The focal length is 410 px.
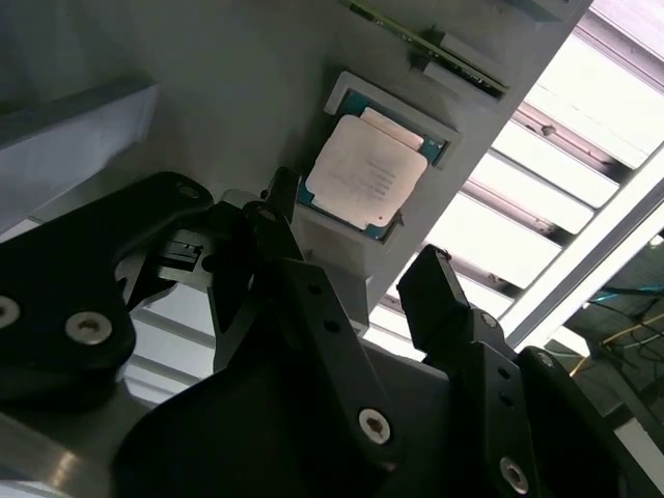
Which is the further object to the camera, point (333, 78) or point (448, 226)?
point (448, 226)

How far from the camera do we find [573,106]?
7.16 inches

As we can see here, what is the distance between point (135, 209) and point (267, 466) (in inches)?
2.37

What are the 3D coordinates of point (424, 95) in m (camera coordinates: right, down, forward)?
(0.040, -0.064, 0.174)

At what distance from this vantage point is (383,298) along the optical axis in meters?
0.238

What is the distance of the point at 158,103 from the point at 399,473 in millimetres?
175

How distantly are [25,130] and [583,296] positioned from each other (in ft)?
0.864

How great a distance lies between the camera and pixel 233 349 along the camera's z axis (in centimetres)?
9.6

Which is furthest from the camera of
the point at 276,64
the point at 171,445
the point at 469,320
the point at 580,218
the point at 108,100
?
the point at 580,218

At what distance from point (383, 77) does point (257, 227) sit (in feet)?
0.335

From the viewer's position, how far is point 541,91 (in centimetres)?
17.9

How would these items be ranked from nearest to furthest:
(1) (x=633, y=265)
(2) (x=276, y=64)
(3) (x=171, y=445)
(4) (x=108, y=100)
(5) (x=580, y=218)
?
1. (3) (x=171, y=445)
2. (4) (x=108, y=100)
3. (2) (x=276, y=64)
4. (5) (x=580, y=218)
5. (1) (x=633, y=265)

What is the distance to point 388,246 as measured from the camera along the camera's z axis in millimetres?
198

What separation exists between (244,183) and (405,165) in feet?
0.249

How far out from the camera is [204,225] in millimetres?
104

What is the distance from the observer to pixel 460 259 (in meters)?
0.224

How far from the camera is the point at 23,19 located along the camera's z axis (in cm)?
16.5

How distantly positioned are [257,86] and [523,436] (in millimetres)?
158

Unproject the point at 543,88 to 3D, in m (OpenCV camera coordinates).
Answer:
(0.093, -0.069, 0.178)

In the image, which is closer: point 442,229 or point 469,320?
point 469,320

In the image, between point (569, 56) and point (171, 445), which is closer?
point (171, 445)

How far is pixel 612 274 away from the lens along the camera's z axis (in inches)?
8.80

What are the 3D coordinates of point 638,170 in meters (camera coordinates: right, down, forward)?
(0.149, -0.037, 0.196)
